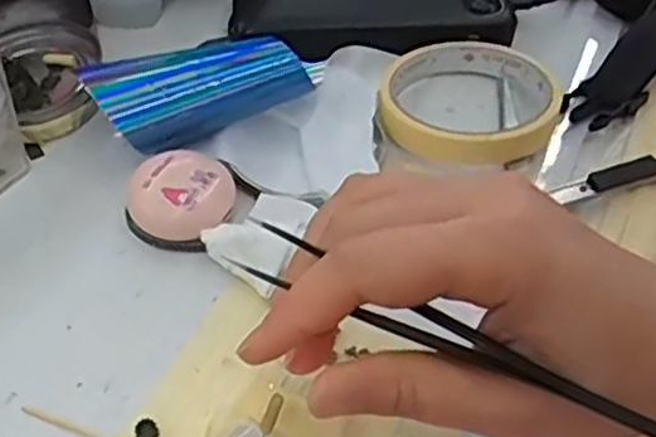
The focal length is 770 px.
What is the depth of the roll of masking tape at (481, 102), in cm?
39.1
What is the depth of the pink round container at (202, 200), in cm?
35.3
